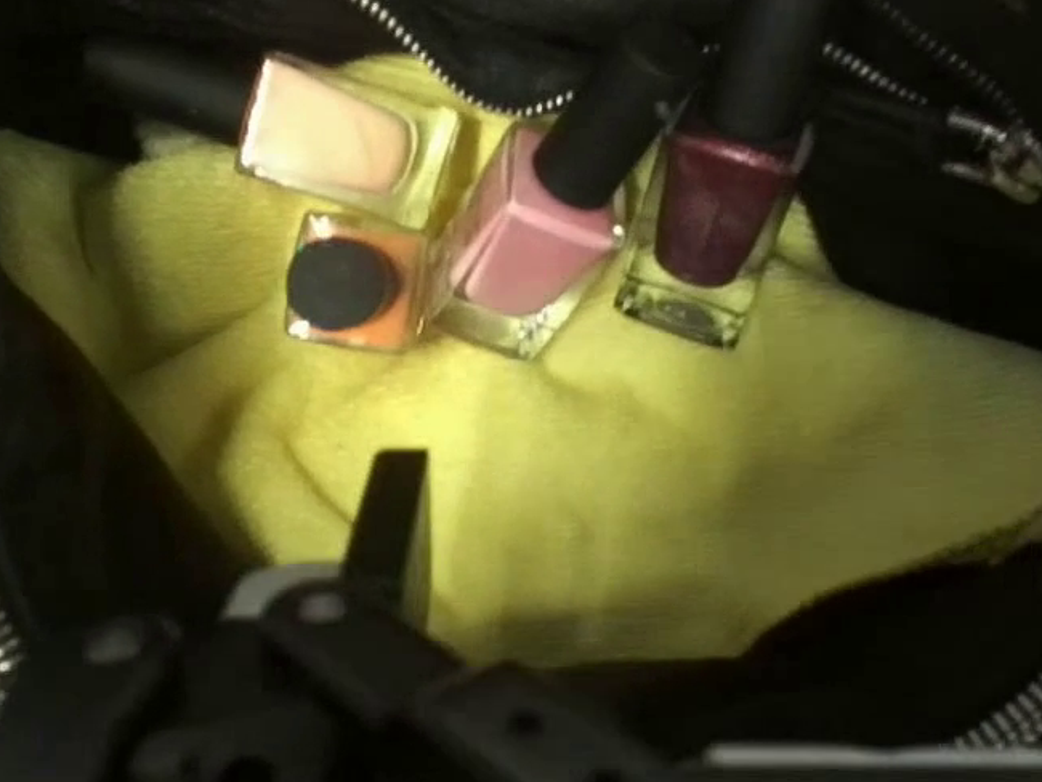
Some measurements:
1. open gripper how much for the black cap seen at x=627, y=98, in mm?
17 mm
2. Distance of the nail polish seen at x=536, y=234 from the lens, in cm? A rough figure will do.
23 cm
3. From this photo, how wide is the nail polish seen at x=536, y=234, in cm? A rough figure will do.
3 cm
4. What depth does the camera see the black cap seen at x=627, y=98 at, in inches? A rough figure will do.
9 in
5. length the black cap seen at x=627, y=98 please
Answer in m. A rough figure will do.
0.04 m
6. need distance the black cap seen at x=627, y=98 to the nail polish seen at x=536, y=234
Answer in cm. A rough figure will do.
3 cm
